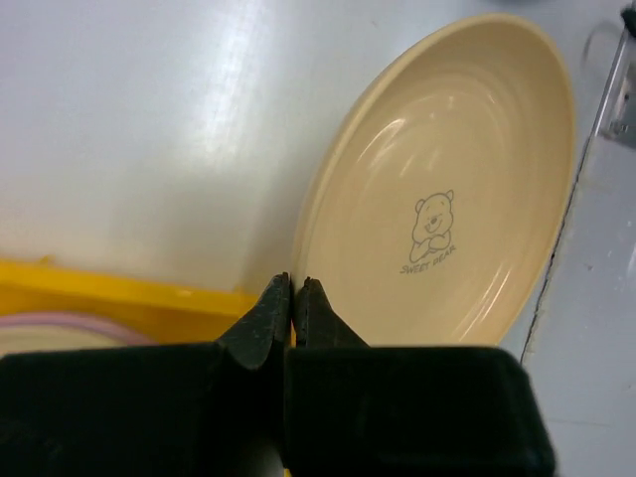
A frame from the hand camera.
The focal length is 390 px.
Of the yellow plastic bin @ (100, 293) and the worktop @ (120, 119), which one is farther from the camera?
the worktop
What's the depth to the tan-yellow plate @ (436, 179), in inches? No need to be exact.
about 8 in
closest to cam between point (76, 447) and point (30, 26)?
point (76, 447)
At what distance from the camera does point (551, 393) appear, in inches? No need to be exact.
about 15 in
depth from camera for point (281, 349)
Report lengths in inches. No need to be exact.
about 3 in
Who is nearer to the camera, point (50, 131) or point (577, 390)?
point (50, 131)
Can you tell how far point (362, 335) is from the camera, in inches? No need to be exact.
about 8 in
